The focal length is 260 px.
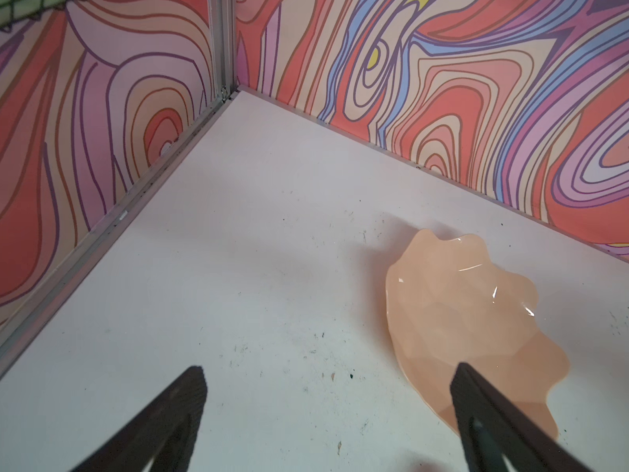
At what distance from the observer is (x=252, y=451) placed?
269 mm

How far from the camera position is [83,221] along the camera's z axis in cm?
36.2

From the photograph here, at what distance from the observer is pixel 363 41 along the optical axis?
45.3 cm

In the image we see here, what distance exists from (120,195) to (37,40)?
20.3 cm

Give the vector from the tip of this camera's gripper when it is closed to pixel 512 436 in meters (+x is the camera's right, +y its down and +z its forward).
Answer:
(0.047, -0.003, -0.030)

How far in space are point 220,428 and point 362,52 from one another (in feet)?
1.82

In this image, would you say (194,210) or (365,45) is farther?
(365,45)

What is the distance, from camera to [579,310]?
1.519 ft

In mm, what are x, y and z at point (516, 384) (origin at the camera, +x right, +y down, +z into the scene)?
(256, 175, 326)

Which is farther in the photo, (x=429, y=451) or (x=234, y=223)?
(x=234, y=223)

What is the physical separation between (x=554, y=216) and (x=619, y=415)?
0.36m

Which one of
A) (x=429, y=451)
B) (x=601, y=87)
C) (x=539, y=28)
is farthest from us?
(x=601, y=87)

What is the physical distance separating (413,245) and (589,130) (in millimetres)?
405

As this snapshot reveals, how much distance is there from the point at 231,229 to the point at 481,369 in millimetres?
391

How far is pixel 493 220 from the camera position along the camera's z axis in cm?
52.7

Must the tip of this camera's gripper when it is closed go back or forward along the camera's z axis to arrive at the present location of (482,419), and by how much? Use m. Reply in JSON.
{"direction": "back", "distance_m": 0.017}

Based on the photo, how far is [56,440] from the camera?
245 millimetres

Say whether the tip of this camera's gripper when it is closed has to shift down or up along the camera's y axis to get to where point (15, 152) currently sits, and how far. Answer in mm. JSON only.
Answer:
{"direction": "up", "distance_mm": 124}

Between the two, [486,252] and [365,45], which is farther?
[365,45]

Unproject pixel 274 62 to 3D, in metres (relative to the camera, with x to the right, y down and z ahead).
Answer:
(-0.077, -0.320, 0.518)

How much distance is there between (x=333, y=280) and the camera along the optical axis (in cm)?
37.8

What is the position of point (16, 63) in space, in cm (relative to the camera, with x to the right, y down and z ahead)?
(-25.8, -14.0, 23.7)

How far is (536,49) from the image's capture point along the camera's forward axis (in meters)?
0.40

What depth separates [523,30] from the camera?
0.38m

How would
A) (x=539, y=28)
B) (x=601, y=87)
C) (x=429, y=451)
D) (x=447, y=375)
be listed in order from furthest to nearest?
1. (x=601, y=87)
2. (x=539, y=28)
3. (x=447, y=375)
4. (x=429, y=451)

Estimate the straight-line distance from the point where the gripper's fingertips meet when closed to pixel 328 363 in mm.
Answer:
249

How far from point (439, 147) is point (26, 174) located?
63.0 cm
